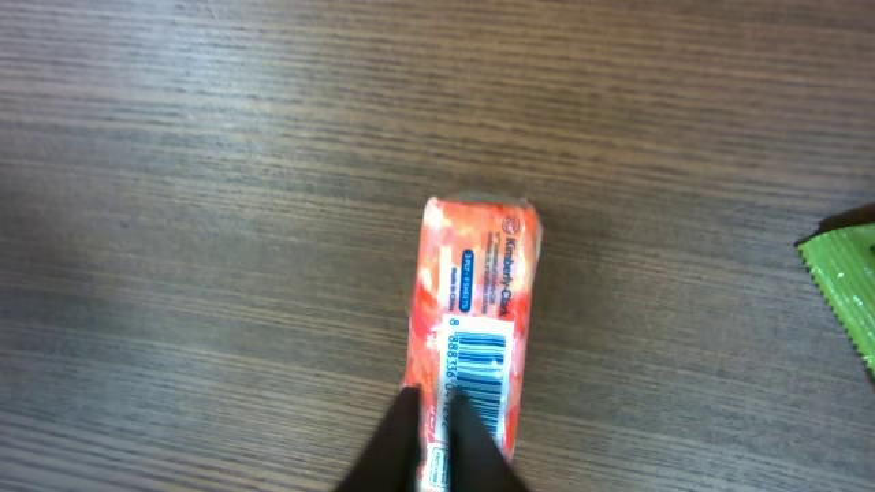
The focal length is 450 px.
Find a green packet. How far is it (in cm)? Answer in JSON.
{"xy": [837, 252], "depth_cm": 13.3}
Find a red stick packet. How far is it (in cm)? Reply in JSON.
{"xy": [481, 234], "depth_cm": 9.6}
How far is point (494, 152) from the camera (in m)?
0.145
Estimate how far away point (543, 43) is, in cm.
13.8
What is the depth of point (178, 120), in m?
0.156
